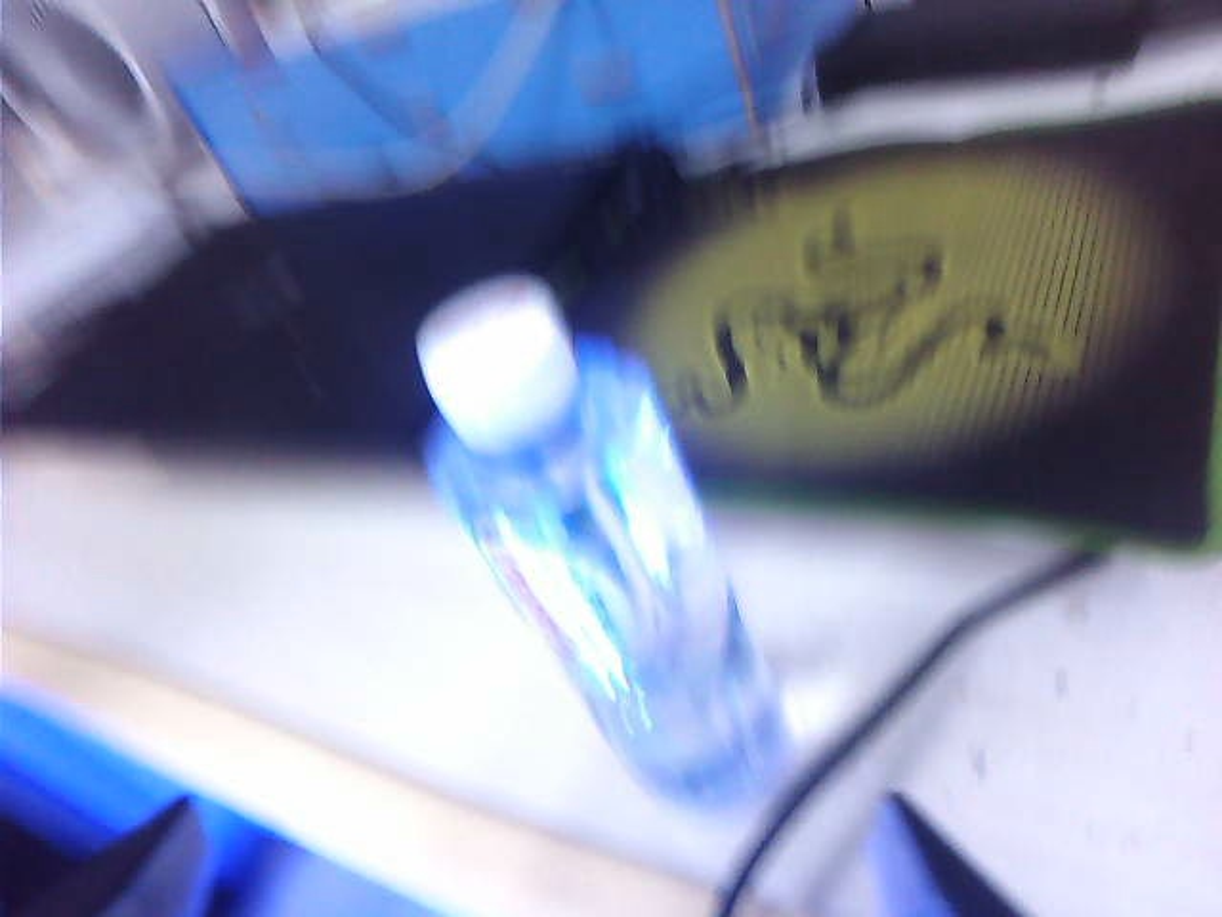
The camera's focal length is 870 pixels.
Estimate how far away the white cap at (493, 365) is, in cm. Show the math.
Physical size ~ 3.1 cm
Endpoints: (430, 393), (567, 334)
Size in the image = sqrt((567 - 430)**2 + (393 - 334)**2) = 149 px
Distance = focal length * physical size / size in the image = 870 * 3.1 / 149 = 18.1 cm
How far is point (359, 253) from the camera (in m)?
0.50
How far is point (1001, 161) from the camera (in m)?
0.38
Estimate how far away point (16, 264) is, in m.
0.77
